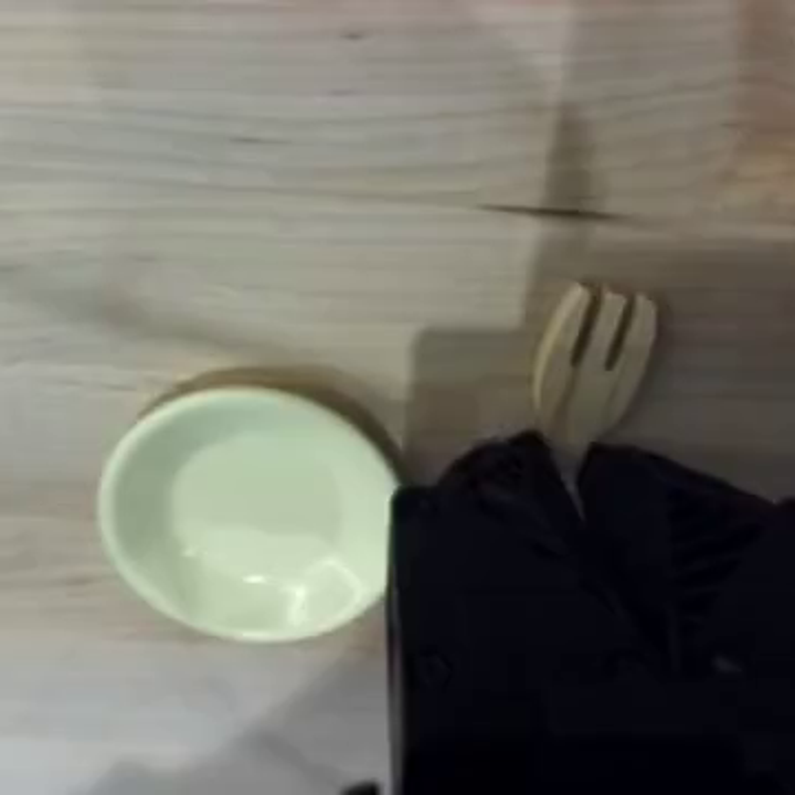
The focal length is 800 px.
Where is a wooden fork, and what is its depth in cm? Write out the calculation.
Pixel: (590, 369)
Endpoints: (538, 347), (637, 391)
Apparent size = sqrt((637 - 538)^2 + (391 - 347)^2) = 108 px
Physical size ≈ 2.7 cm
Distance from the camera = focal length * physical size / apparent size = 800 * 2.7 / 108 = 20.0 cm
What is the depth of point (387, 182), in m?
0.178
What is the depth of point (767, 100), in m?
0.170
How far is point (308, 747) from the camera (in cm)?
26.3
